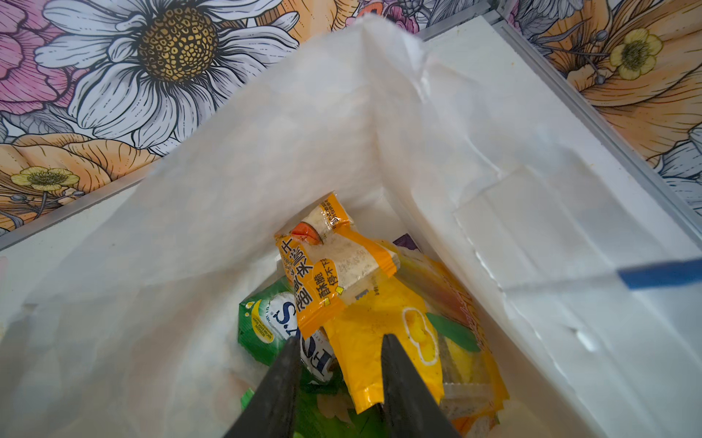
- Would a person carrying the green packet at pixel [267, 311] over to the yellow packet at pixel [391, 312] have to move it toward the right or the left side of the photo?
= right
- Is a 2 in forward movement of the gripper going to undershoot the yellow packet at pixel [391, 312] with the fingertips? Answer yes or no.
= yes
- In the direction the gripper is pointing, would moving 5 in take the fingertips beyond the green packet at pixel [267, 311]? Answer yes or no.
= yes
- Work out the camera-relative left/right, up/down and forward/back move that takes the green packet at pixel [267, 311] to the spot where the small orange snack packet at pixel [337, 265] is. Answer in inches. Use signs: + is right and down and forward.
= (+2.6, -2.0, -2.2)
